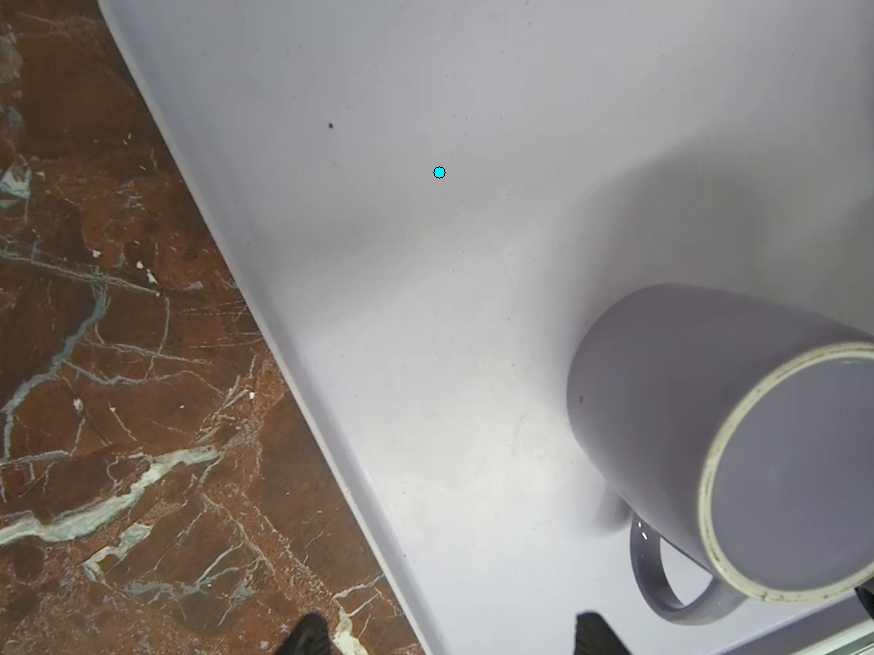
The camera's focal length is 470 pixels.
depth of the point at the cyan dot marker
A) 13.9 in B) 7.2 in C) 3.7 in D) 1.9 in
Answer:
B
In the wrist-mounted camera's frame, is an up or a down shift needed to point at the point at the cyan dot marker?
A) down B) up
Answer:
B
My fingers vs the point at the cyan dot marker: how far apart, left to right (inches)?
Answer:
left 0.1 in
